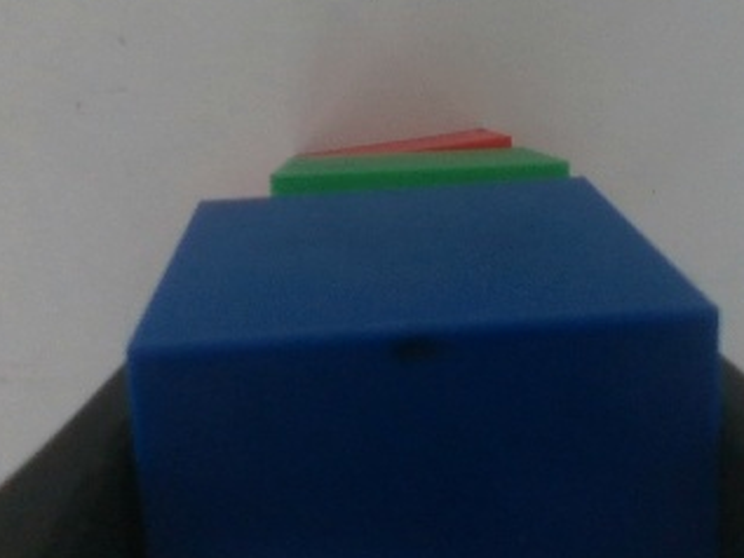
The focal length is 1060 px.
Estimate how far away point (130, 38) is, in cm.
26.1
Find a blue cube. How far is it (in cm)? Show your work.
Location: (428, 392)
Opposite edges: (130, 380), (717, 380)
Size in pixels = 717 - 130 = 587 px
Physical size: about 5.6 cm
Depth = focal length * physical size / size in pixels = 1060 * 5.6 / 587 = 10.1 cm
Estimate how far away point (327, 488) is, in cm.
9.7
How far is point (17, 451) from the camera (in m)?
0.26
